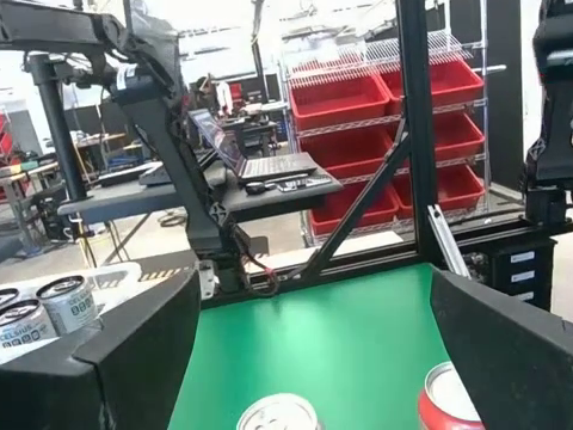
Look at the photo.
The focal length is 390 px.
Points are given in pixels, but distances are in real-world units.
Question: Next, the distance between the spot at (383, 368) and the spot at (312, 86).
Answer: 233.6 cm

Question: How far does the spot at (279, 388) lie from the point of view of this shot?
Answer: 46.0 cm

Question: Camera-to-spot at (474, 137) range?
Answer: 269.5 cm

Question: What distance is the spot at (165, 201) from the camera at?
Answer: 104.0 cm

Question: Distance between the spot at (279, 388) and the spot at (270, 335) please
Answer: 11.4 cm

